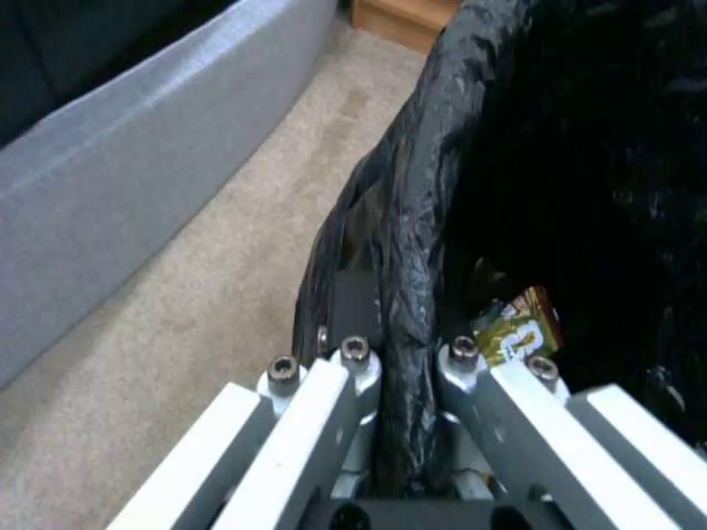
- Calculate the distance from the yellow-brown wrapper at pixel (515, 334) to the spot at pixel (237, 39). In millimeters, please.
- Roughly 450 mm
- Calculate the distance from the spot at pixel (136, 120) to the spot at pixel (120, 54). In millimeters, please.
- Roughly 53 mm
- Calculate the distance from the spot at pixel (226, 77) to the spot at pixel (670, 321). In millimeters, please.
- Roughly 507 mm
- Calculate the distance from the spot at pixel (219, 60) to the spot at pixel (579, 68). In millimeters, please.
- Roughly 434 mm
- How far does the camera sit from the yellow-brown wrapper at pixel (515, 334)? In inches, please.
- Roughly 10.3 in
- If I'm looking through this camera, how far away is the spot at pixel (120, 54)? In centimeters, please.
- Roughly 38.9 cm
